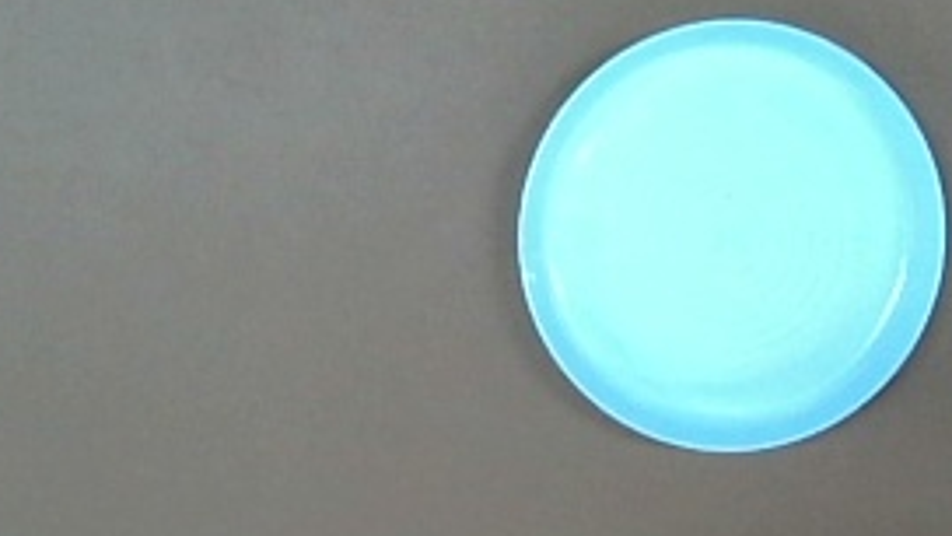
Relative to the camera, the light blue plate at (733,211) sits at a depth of 60.2 centimetres.
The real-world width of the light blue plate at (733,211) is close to 18.5 centimetres.
